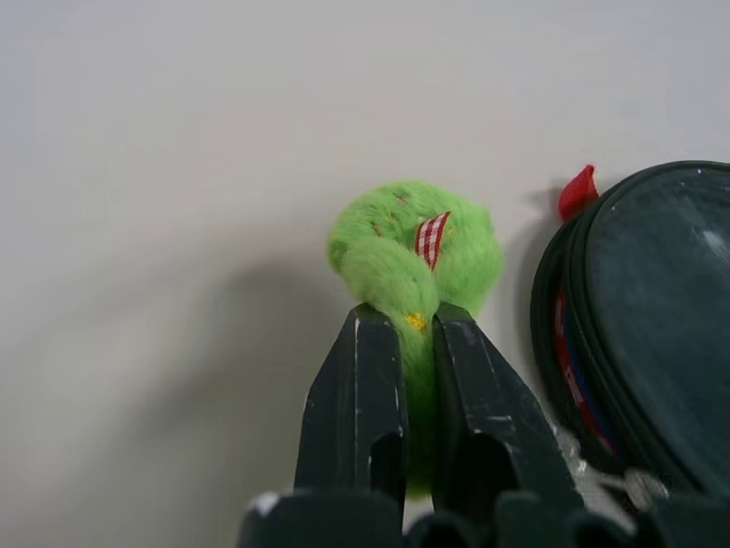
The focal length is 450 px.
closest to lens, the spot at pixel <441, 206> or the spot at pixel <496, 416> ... spot at pixel <496, 416>
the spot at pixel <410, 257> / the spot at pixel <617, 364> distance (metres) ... 0.082
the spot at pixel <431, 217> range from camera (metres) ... 0.109
